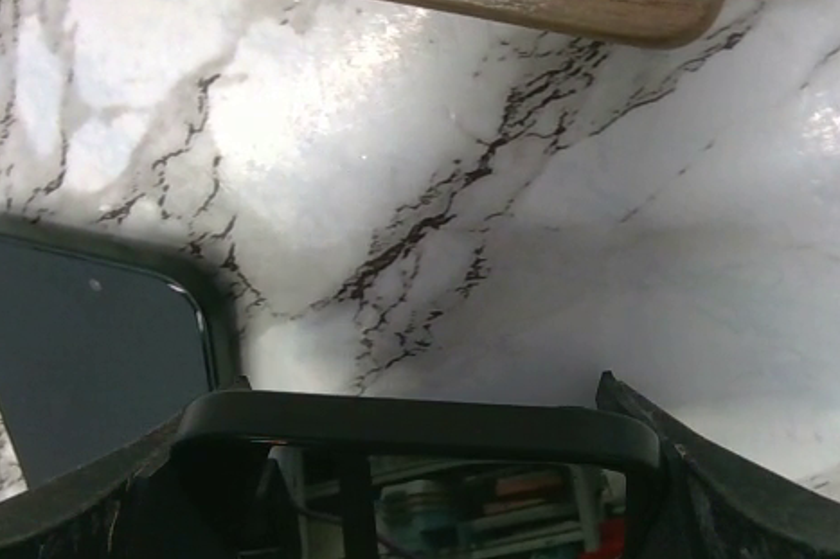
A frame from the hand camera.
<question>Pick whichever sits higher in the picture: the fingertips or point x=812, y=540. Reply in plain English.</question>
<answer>The fingertips are higher in the picture.</answer>
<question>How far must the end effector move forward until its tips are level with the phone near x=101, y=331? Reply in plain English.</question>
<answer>It's 22 mm.</answer>
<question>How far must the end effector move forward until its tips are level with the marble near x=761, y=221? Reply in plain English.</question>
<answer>It's 10 mm.</answer>
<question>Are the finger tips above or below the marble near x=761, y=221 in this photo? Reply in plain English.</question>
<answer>In the photo, the finger tips are below the marble near x=761, y=221.</answer>
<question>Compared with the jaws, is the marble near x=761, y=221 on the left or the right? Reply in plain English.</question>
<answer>right</answer>
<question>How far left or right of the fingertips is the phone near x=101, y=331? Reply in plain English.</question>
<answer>Around 77 mm to the left.</answer>
